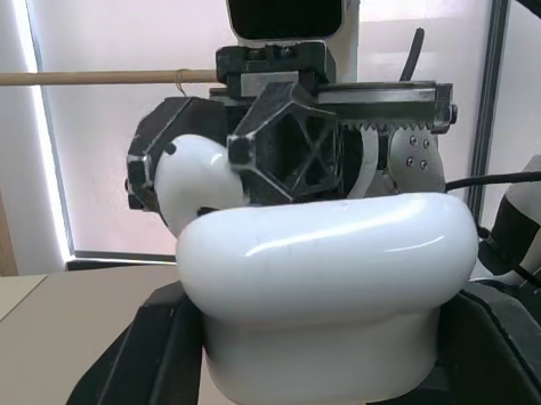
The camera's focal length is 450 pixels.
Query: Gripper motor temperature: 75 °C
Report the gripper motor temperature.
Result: The gripper motor temperature is 75 °C.
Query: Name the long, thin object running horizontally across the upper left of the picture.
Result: a wooden rod
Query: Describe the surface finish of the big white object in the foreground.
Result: smooth and glossy
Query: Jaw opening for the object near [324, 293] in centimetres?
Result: approx. 4 centimetres
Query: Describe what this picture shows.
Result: A glossy white rounded object fills the foreground, with black and metal robot machinery behind it and pale translucent panels in the background.
